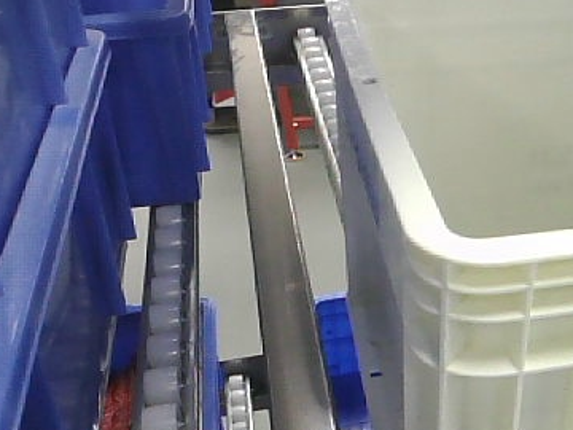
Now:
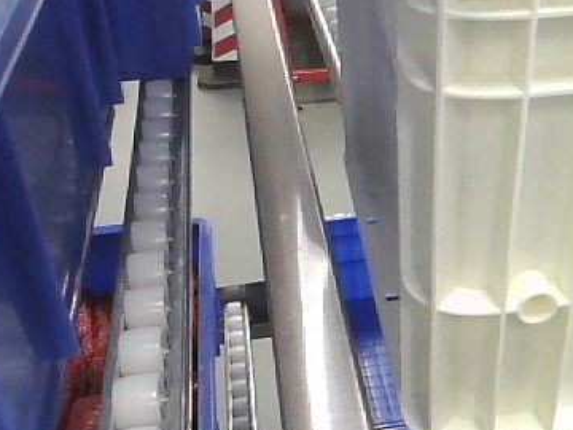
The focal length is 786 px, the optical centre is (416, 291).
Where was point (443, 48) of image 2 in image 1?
[445, 341]
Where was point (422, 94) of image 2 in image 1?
[426, 366]
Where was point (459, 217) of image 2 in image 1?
out of view
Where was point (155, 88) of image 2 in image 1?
[164, 213]
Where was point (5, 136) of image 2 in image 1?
[41, 374]
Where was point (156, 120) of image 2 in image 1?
[166, 249]
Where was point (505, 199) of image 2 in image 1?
out of view
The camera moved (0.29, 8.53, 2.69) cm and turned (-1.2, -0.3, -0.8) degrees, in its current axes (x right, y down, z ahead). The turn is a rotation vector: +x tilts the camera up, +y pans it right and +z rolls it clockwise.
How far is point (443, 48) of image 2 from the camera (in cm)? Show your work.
Same point in image 1: (445, 341)
Lens distortion: small
Without the rotation = (445, 341) rotated by (1.2, 0.3, 0.8) degrees = (449, 325)
Parallax in y = 325 - 48 = 277 px
Pixels from centre = 325 - 291 = 34 px
Depth = (focal length × move down - pixels from centre × move ahead) / parallax = (786 × 8.53 - 34 × 2.69) / 277 = (6704.58 - 91.46) / 277 = 6613.12 / 277 = 23.9 cm
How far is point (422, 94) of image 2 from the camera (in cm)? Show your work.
Same point in image 1: (426, 366)
Lens distortion: small
Without the rotation = (426, 366) rotated by (1.2, 0.3, 0.8) degrees = (429, 350)
Parallax in y = 350 - 94 = 256 px
Pixels from centre = 350 - 291 = 59 px
Depth = (focal length × move down - pixels from centre × move ahead) / parallax = (786 × 8.53 - 59 × 2.69) / 256 = (6704.58 - 158.71) / 256 = 6545.87 / 256 = 25.6 cm
